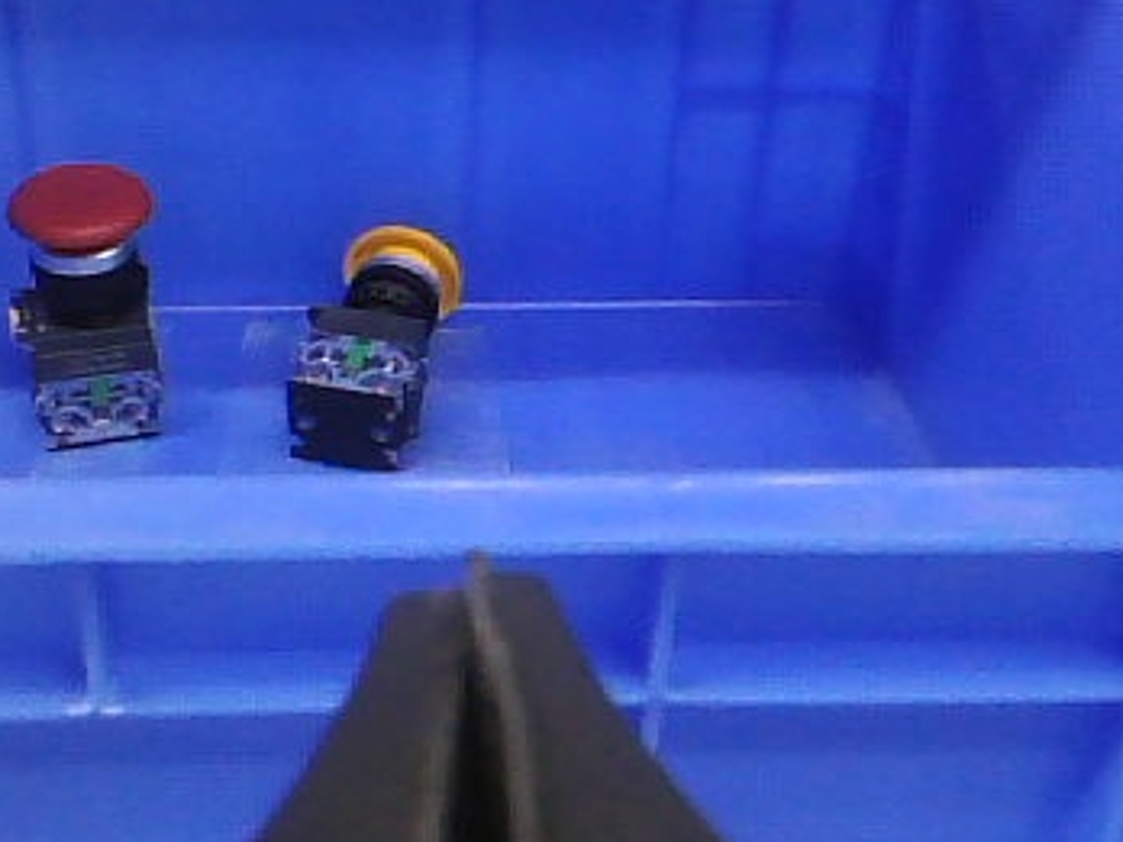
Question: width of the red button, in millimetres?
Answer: 37mm

